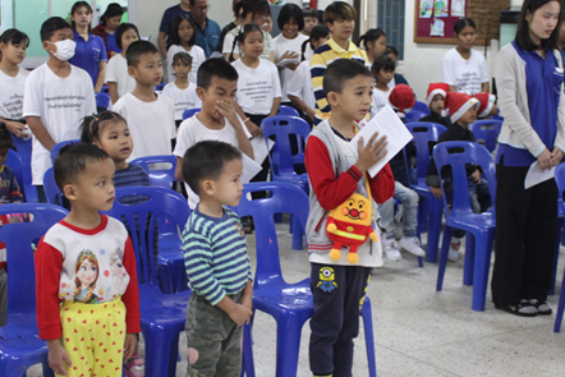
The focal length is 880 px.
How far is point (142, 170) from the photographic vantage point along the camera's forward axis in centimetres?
371

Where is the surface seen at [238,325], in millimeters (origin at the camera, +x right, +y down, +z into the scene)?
(-145, 452, 2917)

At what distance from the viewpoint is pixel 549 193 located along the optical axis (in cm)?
449

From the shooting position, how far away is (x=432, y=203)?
5.46 m

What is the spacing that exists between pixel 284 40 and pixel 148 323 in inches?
178

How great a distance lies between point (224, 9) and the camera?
41.1ft

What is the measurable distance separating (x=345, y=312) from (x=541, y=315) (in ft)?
5.95

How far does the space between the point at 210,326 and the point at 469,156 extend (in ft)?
8.67

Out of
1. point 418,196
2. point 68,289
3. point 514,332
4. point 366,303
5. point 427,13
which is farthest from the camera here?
point 427,13

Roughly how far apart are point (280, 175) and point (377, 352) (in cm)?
218

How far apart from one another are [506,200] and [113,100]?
3808 millimetres

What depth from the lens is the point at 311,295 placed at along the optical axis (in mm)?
3285

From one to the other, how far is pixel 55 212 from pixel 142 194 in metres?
0.43

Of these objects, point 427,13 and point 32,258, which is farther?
point 427,13

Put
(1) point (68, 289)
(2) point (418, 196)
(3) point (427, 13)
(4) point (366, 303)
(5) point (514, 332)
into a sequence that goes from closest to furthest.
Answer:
(1) point (68, 289), (4) point (366, 303), (5) point (514, 332), (2) point (418, 196), (3) point (427, 13)

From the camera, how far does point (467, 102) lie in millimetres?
5593

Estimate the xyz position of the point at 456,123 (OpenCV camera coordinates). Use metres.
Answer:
(1.12, -0.42, 5.64)

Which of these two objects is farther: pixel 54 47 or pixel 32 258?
pixel 54 47

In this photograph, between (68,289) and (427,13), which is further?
(427,13)

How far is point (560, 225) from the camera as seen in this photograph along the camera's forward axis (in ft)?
17.2

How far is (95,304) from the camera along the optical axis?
2.62 meters

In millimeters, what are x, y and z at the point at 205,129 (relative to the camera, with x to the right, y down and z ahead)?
(-347, -264, 3975)

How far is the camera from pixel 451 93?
5.83 m
